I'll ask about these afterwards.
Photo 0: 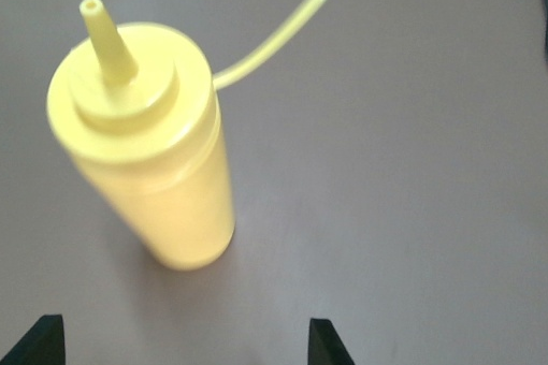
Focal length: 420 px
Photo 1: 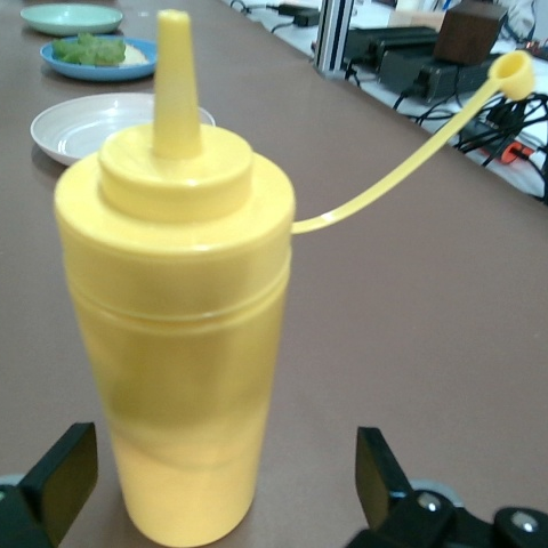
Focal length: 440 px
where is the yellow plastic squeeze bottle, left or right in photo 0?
left
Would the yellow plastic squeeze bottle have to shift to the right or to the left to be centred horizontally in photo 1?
right
